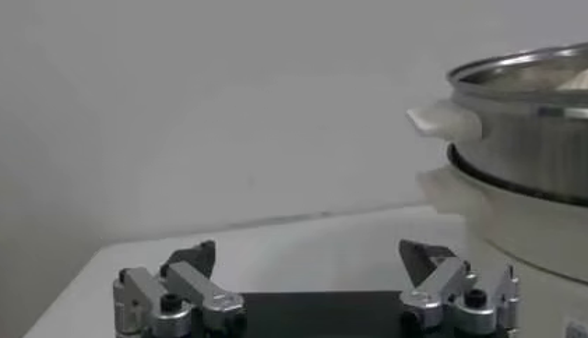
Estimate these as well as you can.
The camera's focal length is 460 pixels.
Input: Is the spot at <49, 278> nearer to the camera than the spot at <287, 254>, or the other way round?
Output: the spot at <287, 254>
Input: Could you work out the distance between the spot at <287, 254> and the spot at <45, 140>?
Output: approximately 39.2 cm
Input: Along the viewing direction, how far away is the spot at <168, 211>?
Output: approximately 70.4 cm
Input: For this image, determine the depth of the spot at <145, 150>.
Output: approximately 67.1 cm
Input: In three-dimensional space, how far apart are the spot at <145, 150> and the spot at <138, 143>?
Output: approximately 1.4 cm
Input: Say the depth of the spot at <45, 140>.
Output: approximately 66.3 cm
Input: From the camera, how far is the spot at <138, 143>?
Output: approximately 66.8 cm
